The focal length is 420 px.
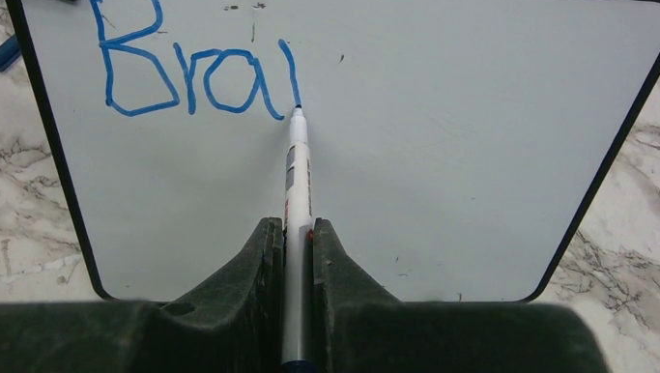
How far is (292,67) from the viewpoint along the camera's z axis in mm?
192

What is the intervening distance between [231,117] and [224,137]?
0.012 m

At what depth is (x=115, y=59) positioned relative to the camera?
18.2 centimetres

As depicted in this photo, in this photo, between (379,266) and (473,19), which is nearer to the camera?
(473,19)

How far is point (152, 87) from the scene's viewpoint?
0.631ft

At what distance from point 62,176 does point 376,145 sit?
16.6cm

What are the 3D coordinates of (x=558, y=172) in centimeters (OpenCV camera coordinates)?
(12.8, -0.8, 23.8)

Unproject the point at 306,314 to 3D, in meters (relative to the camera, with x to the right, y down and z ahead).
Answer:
(-0.006, 0.032, 0.106)

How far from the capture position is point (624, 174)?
0.397m

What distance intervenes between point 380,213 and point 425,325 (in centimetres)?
21.8

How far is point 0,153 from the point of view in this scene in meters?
0.307

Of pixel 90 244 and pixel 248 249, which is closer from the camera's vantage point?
pixel 248 249

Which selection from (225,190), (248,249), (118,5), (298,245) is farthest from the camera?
(225,190)

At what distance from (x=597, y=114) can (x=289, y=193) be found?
0.554ft

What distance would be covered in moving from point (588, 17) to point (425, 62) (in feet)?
0.242

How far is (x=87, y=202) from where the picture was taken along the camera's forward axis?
0.226 meters

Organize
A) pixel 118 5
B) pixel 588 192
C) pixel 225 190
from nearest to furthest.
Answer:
pixel 118 5
pixel 225 190
pixel 588 192

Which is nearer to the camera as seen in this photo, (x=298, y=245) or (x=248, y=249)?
(x=248, y=249)

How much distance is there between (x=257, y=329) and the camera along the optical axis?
0.081 meters

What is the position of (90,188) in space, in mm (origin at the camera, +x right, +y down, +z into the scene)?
(-130, 1, 222)

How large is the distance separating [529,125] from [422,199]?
6.8cm

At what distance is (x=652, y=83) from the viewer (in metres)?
0.208

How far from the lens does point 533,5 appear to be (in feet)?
0.600
